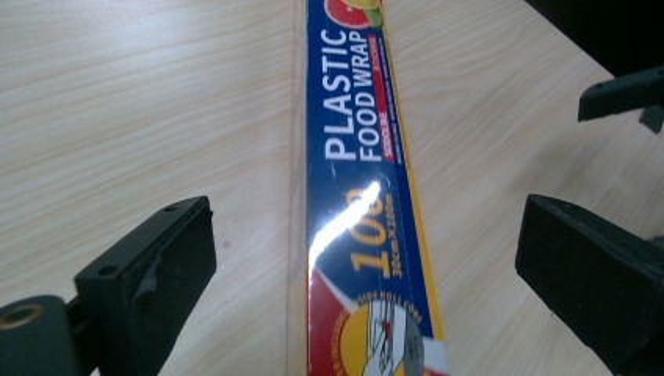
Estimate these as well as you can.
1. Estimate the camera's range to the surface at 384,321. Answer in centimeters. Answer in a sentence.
The range from the camera to the surface at 384,321 is 12.1 centimeters.
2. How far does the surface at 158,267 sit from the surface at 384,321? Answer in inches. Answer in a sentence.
Taking depth into account, the surface at 384,321 and the surface at 158,267 are 3.2 inches apart.
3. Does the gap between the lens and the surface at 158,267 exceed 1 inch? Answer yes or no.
Yes.
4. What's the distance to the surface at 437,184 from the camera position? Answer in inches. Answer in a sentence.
The estimated depth of the surface at 437,184 from the camera is 8.9 inches.
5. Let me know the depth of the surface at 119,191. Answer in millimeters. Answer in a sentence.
The z-distance from the camera to the surface at 119,191 is 170 millimeters.
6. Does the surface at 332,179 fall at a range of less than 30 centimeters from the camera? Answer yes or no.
Yes.
